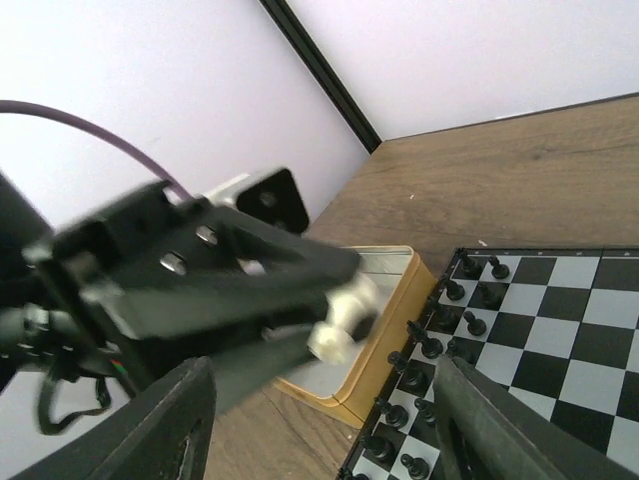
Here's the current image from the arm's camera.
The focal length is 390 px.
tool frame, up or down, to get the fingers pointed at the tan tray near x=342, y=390 down
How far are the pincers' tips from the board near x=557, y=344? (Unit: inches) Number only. 10.4
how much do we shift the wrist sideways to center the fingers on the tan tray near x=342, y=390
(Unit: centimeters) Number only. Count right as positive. 1.8
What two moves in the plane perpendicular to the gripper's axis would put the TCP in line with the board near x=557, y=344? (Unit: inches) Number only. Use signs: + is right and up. (6.9, -4.7)
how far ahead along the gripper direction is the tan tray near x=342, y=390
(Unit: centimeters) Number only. 18.0
